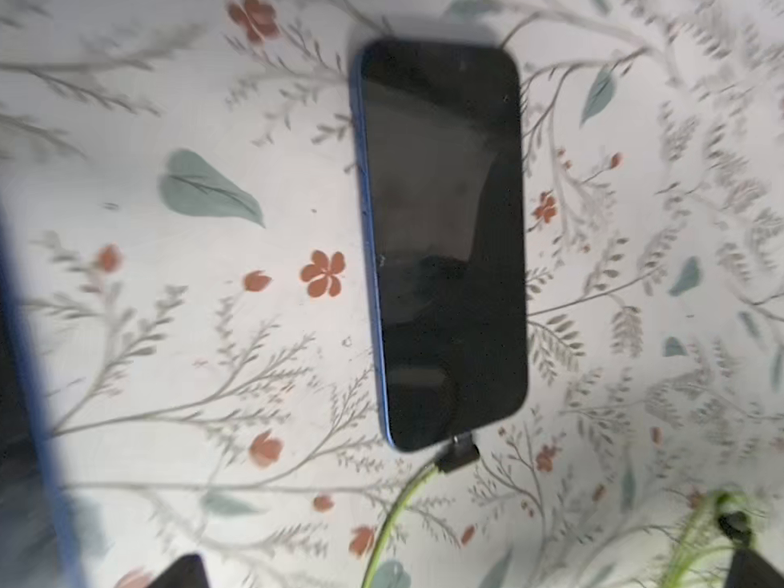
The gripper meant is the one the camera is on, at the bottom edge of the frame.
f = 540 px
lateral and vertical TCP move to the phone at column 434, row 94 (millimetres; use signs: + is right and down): -10, -53
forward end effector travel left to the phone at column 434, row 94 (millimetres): 143
